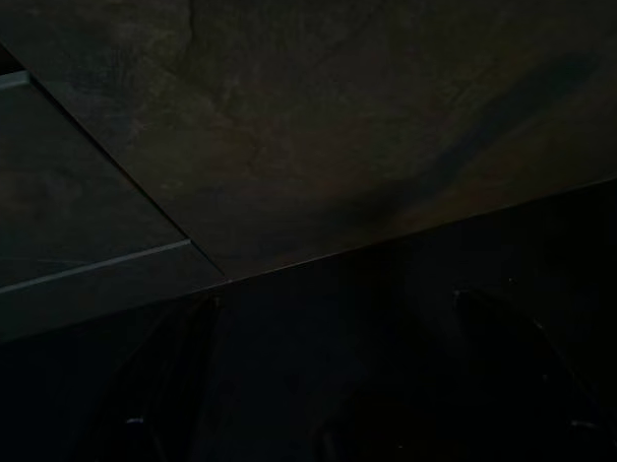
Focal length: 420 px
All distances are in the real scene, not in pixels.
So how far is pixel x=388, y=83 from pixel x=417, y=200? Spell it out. two hundred eighty-five millimetres
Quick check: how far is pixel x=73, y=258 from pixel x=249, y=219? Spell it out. one hundred sixty-three millimetres
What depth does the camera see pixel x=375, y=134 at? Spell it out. three hundred five millimetres
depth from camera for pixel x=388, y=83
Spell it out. two hundred forty-five millimetres
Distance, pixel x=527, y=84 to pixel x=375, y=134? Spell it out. one hundred fourteen millimetres
